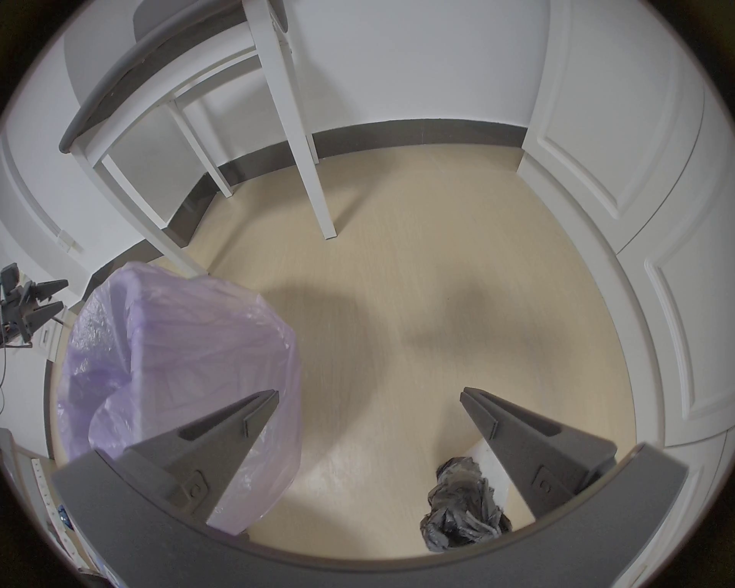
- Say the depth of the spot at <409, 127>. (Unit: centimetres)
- Somewhere near 53.0 cm.
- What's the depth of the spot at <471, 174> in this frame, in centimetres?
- Close to 48.0 cm.
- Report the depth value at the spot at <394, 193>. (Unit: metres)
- Somewhere near 0.461 m.
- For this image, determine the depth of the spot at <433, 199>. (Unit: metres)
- Looks like 0.438 m.
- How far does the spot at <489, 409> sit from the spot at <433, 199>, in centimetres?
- My estimate is 47.6 cm.
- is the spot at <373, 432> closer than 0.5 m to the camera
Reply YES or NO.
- YES
